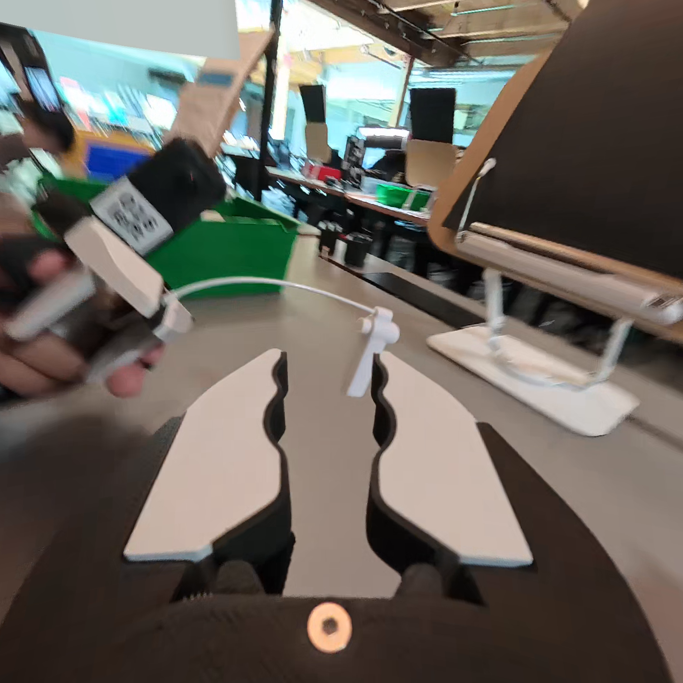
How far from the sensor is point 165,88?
16.917ft

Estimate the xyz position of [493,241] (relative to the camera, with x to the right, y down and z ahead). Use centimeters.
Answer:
(15.9, -10.0, 39.7)

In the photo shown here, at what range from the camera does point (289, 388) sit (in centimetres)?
33.3

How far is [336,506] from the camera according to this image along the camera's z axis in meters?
0.224

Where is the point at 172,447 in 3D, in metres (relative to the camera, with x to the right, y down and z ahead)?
(-0.039, 0.025, 0.082)

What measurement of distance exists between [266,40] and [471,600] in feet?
4.827

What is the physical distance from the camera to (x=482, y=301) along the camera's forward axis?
296.1cm

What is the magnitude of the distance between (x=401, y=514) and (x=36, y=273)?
0.581ft

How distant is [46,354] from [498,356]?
46.6 centimetres

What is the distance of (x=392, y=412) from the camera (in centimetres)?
9.7

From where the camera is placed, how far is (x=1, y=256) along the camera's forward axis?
15.8cm

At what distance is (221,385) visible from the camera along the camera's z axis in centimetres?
10.5

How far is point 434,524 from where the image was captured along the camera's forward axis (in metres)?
0.067

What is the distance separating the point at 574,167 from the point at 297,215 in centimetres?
331.0

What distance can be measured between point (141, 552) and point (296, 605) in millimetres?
30

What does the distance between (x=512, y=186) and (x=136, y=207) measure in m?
0.366

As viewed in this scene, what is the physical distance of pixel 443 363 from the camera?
0.451 m

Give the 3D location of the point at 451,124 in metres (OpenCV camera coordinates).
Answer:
(0.532, -1.024, 1.892)
